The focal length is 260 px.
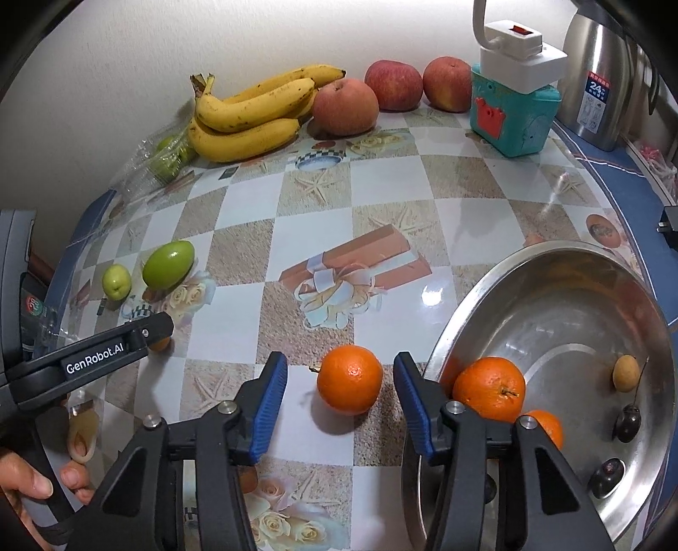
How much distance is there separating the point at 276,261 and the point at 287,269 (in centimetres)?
1.3

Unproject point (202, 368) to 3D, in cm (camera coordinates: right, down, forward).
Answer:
(-10.0, 5.8, 16.9)

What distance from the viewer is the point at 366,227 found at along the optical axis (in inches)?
7.44

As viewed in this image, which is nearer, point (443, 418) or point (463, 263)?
point (443, 418)

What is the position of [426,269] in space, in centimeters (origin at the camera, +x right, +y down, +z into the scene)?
(5.8, -1.4, 16.4)

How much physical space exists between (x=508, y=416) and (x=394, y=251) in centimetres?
12.7

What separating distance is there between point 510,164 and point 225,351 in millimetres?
303

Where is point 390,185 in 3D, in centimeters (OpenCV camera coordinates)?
(4.4, -8.9, 20.2)

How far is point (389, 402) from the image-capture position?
0.447 ft

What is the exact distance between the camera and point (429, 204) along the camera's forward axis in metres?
0.186

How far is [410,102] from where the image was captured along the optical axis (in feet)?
0.802

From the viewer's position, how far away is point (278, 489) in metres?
0.123

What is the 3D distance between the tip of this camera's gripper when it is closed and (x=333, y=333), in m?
0.033

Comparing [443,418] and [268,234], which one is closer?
[443,418]

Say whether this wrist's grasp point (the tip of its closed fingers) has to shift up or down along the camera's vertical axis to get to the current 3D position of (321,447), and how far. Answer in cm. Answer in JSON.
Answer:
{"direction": "down", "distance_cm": 5.5}

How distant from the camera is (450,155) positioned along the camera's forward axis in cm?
20.7

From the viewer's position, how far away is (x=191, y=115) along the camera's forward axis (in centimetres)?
32.1

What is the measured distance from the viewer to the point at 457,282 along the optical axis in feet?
0.511

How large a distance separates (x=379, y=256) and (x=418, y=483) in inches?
5.52

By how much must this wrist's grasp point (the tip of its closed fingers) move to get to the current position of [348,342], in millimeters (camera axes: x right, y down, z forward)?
(6, -5, 27)

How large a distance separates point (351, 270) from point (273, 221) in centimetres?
8.7

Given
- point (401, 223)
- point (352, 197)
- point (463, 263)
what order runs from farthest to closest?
1. point (352, 197)
2. point (401, 223)
3. point (463, 263)

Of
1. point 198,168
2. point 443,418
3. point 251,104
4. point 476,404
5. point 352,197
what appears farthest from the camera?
point 198,168

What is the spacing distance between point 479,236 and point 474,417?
0.458 feet

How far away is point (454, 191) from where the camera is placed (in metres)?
0.187

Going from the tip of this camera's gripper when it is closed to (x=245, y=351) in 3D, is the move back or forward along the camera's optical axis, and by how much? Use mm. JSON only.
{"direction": "forward", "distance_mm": 39}

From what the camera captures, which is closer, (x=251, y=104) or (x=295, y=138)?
(x=251, y=104)
